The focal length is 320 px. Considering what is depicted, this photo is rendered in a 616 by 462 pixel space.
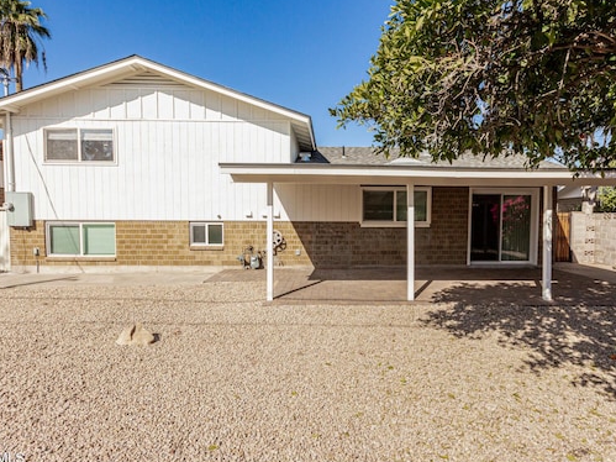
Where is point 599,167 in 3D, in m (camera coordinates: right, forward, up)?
(4.13, 4.20, 0.90)

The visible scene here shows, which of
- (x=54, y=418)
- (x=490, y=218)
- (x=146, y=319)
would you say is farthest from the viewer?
(x=490, y=218)

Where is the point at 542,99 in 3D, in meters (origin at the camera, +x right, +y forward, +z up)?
(2.41, 3.06, 1.35)

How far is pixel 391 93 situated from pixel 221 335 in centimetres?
404

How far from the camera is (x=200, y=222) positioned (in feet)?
31.7

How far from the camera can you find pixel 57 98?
952cm

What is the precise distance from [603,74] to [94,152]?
440 inches

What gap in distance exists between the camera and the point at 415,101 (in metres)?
3.25

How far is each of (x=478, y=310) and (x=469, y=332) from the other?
3.62 feet

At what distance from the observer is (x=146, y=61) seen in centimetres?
894

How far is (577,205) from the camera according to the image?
15.8 meters

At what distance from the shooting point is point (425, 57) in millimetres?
3048

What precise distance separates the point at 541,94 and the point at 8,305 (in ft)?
30.6

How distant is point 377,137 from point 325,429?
9.96ft

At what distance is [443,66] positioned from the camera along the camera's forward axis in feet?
9.74

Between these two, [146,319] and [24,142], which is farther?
[24,142]

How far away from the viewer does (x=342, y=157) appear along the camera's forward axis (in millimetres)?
12092

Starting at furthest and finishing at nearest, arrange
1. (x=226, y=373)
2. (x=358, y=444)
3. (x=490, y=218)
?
(x=490, y=218) > (x=226, y=373) > (x=358, y=444)

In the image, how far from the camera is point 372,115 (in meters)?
3.71

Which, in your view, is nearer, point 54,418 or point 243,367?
point 54,418

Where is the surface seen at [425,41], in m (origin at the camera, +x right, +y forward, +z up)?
(1.17, 3.03, 1.89)

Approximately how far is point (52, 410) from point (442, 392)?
12.1 ft

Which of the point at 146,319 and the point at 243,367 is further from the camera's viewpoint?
the point at 146,319
